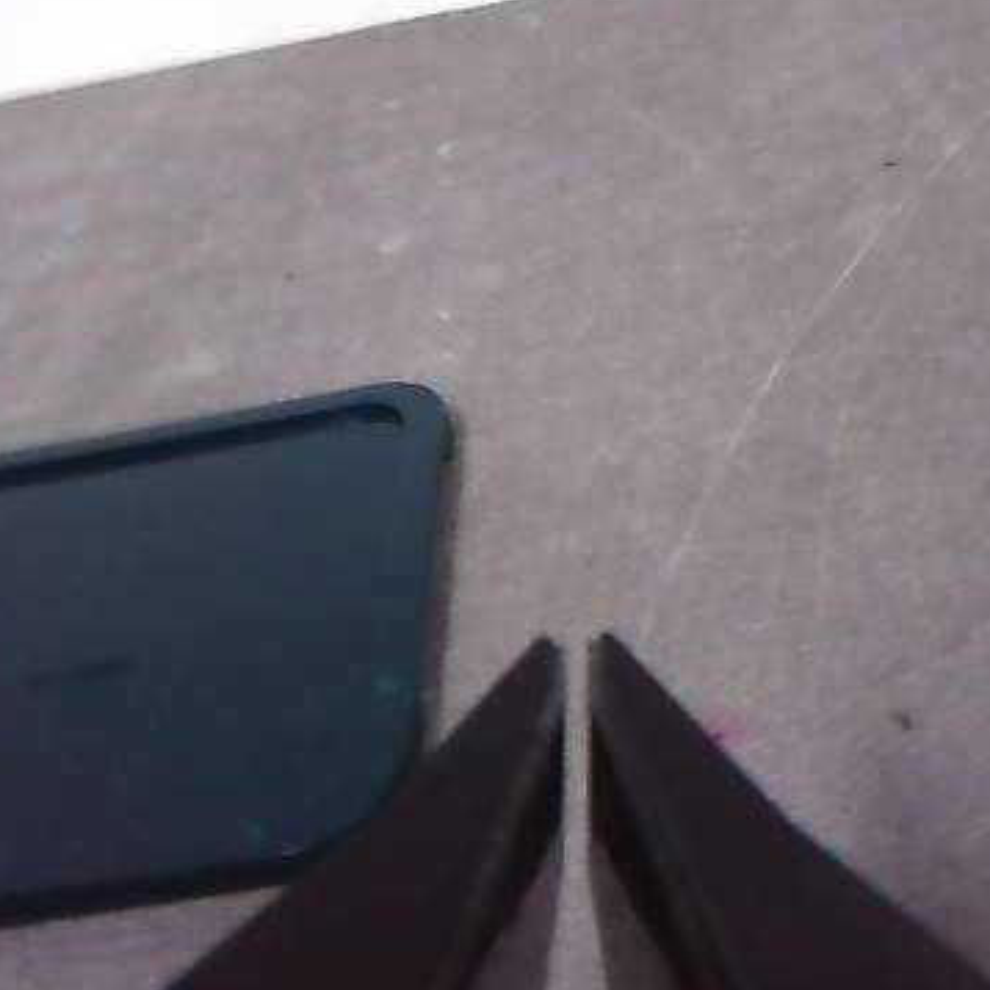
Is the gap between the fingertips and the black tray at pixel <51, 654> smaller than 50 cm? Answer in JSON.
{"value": true}
